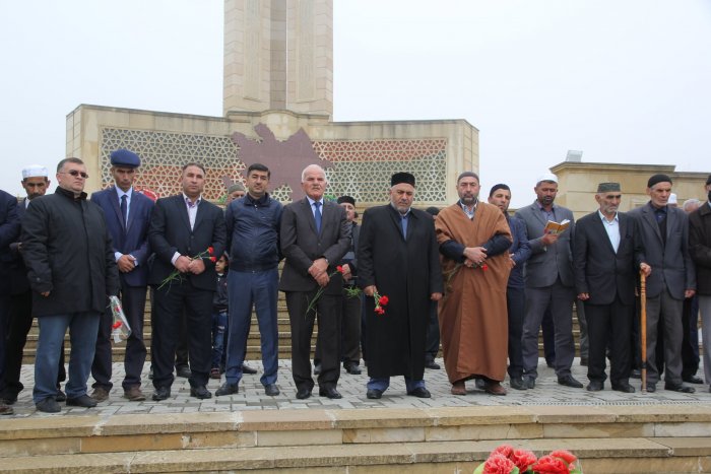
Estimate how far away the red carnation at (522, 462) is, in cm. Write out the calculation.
Opposite edges: (511, 459), (536, 459)
True size ~ 7.4 cm
Apparent size = 536 - 511 = 25 px
Focal length ~ 740 px
Distance = focal length * true size / apparent size = 740 * 7.4 / 25 = 219.0 cm
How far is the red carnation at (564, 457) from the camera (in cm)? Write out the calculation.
Opposite edges: (554, 450), (575, 462)
True size ~ 7.1 cm
Apparent size = sqrt((575 - 554)**2 + (462 - 450)**2) = 24 px
Distance = focal length * true size / apparent size = 740 * 7.1 / 24 = 218.9 cm
